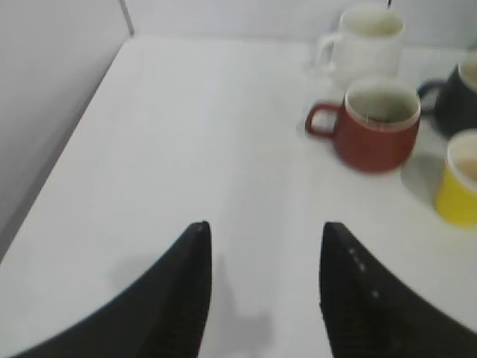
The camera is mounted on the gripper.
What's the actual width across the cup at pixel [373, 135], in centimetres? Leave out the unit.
9.2
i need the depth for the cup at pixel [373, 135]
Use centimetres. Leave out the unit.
41.7
